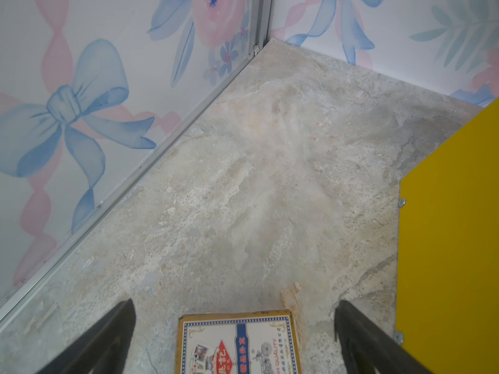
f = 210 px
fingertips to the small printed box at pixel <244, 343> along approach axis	29mm.
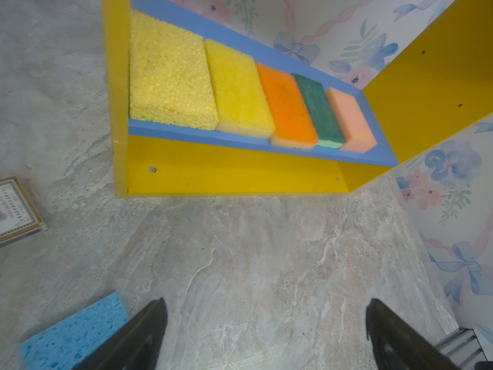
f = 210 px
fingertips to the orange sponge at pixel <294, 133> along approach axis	203mm.
